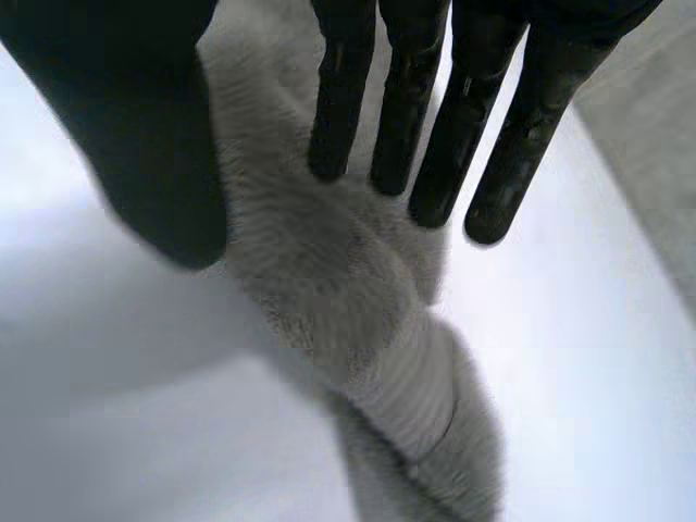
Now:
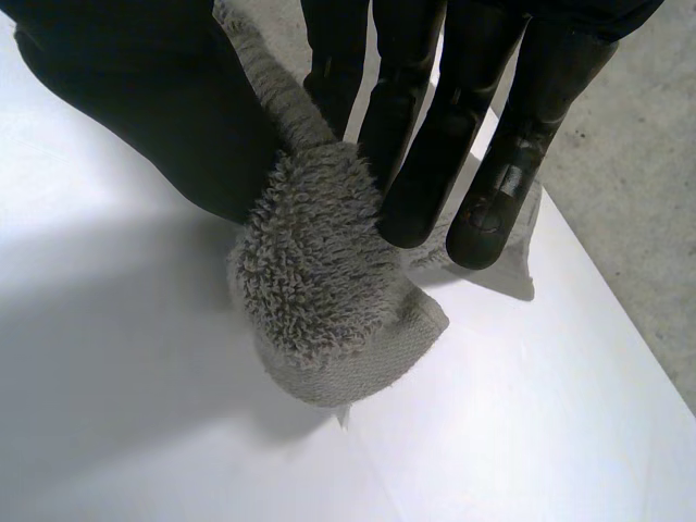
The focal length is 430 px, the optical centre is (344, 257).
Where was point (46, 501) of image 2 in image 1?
out of view
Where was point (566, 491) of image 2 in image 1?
out of view
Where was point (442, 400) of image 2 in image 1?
[568, 498]
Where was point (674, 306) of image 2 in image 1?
out of view
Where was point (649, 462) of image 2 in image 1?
out of view
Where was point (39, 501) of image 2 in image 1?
out of view
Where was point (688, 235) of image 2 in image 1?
out of view
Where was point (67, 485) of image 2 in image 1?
out of view
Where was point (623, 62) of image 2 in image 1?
out of view
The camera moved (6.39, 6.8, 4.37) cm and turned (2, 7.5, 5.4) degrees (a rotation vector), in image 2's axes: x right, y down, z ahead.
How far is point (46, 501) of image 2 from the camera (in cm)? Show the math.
Match in image 1: out of view, so can't triangulate
Depth ≈ 10.7 cm
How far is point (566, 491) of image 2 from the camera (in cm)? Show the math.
Match in image 1: out of view, so can't triangulate
Depth ≈ 26.1 cm
